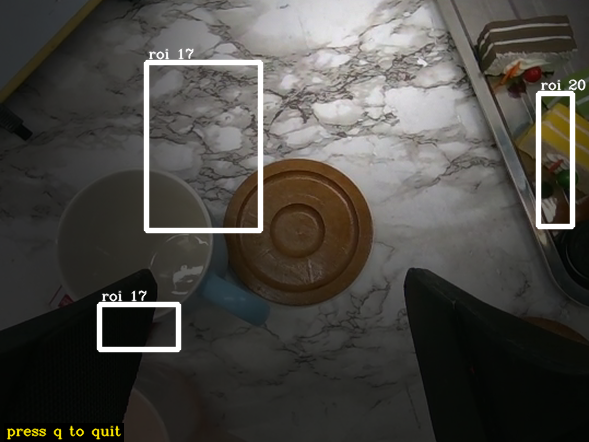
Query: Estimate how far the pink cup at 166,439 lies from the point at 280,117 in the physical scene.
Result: 0.239 m
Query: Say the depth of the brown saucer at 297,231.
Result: 0.318 m
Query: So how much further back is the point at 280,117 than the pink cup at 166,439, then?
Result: 0.133 m
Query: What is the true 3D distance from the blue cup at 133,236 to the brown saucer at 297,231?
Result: 0.114 m
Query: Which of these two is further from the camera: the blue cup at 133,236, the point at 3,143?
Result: the point at 3,143
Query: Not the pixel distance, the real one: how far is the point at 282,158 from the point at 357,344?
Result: 0.151 m
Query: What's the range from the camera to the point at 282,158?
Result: 0.337 m
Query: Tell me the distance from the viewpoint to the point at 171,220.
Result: 0.300 m
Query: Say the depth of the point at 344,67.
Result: 0.354 m
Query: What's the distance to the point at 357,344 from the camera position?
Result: 0.305 m
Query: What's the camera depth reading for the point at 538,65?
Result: 0.329 m
